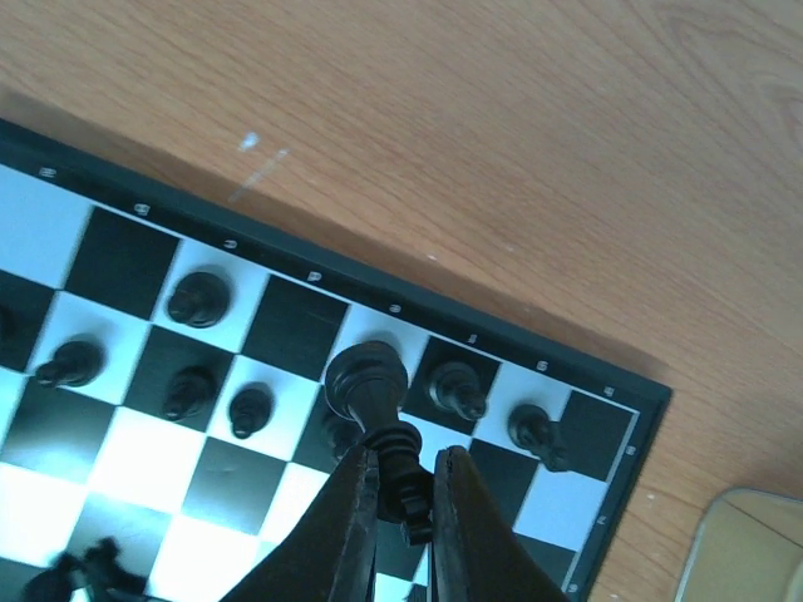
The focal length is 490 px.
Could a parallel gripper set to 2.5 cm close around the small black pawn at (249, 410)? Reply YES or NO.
YES
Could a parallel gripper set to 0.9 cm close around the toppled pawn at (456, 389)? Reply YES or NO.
NO
